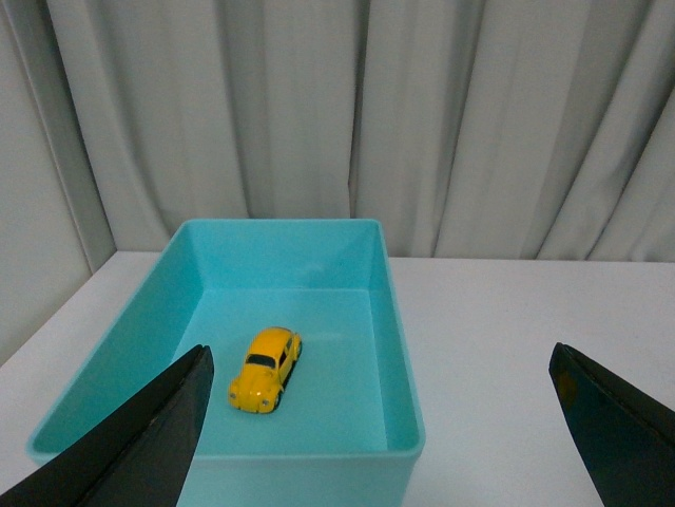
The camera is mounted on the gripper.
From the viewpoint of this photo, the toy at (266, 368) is 376 mm away.
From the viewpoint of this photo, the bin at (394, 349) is 330 mm away.
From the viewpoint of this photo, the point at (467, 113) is 491 mm away.
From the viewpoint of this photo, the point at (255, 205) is 582 mm away.
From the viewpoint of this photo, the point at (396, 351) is 323 mm away.
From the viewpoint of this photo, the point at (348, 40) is 453 mm away.
